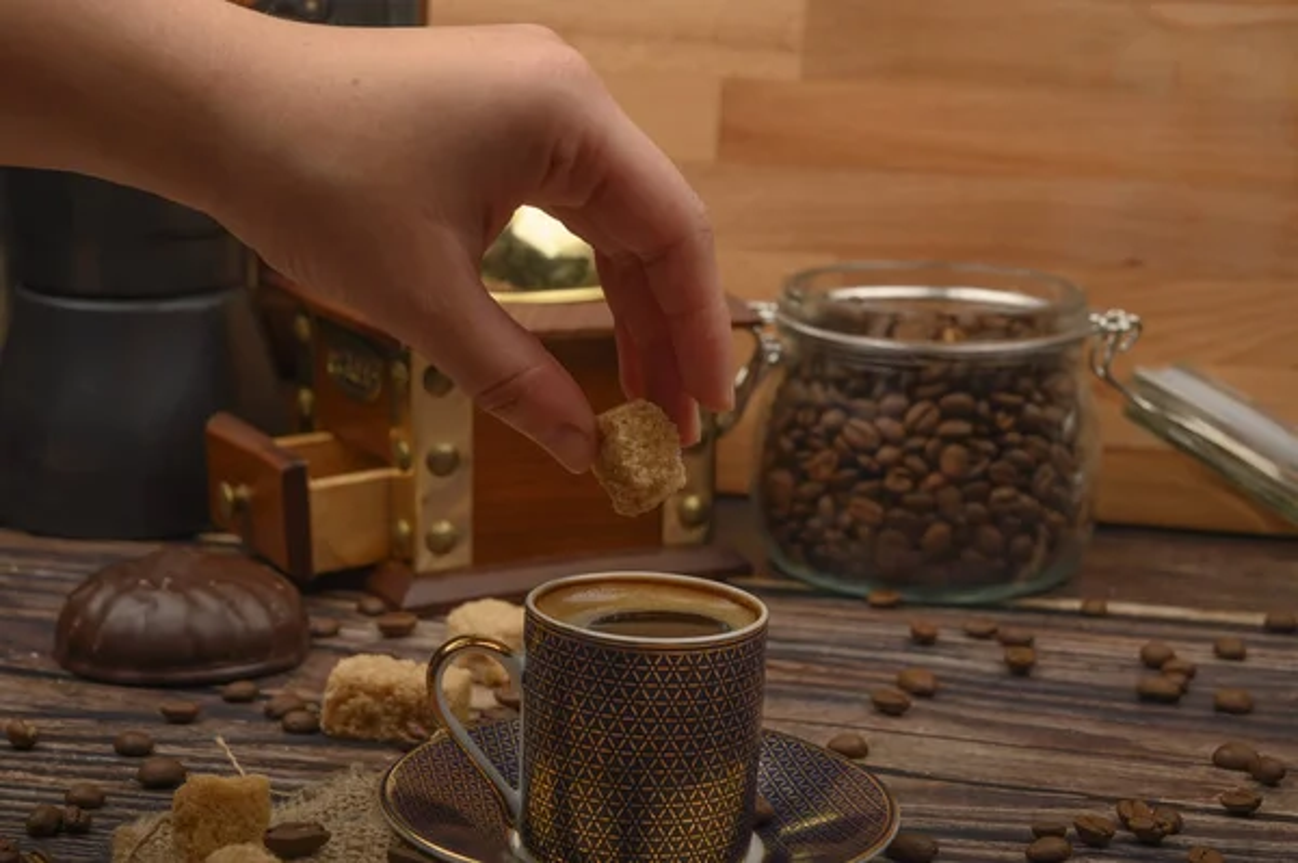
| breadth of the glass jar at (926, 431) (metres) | 0.115 |
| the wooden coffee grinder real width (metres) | 0.171 |
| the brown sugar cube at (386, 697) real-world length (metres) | 0.044 |
